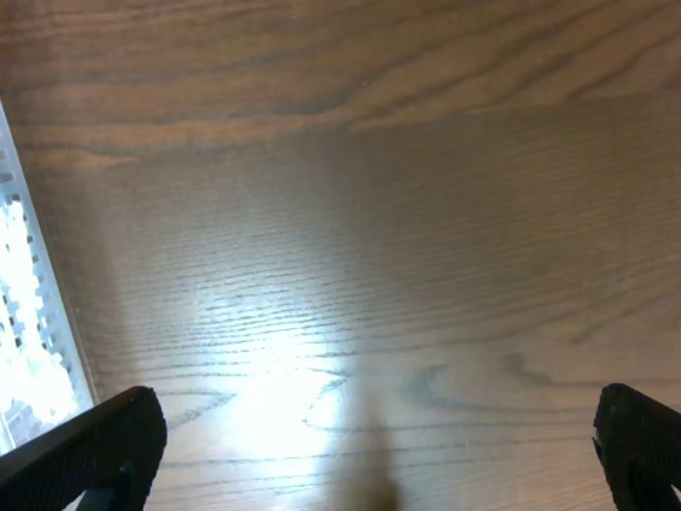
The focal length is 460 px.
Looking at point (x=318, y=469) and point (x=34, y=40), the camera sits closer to point (x=34, y=40).
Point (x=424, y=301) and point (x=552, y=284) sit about 9.5 centimetres from each other.
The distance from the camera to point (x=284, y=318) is 33.8 centimetres.
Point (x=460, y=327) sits 33.8 centimetres from the camera.
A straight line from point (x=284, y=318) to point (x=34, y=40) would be 23.4 centimetres long.
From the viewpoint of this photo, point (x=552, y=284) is 32.8 centimetres away.
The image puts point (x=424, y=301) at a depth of 33.3 centimetres.
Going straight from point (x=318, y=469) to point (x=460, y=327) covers 16.5 centimetres.
